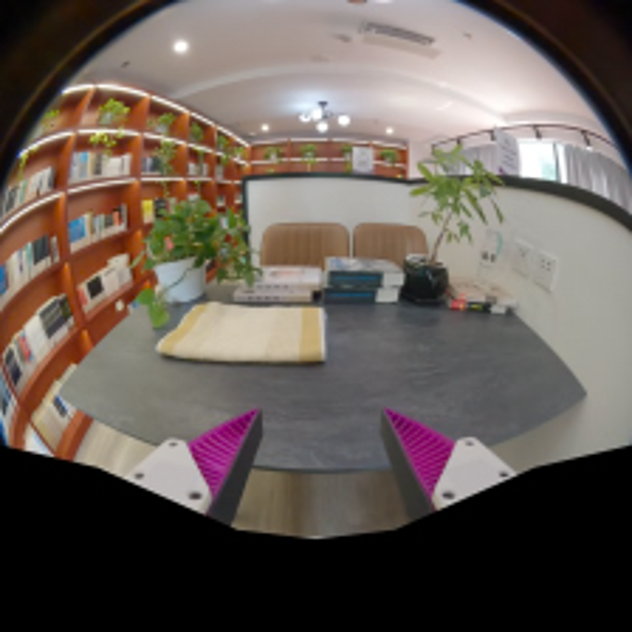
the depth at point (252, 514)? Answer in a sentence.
The depth of point (252, 514) is 0.759 meters.
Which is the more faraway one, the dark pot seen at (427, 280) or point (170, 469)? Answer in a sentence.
Out of the dark pot seen at (427, 280) and point (170, 469), the one further from the camera is the dark pot seen at (427, 280).
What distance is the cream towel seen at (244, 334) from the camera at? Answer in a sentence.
The estimated depth of the cream towel seen at (244, 334) from the camera is 0.481 meters.
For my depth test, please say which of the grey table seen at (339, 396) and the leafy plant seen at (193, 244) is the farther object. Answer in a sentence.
Of the grey table seen at (339, 396) and the leafy plant seen at (193, 244), the more remote from the camera is the leafy plant.
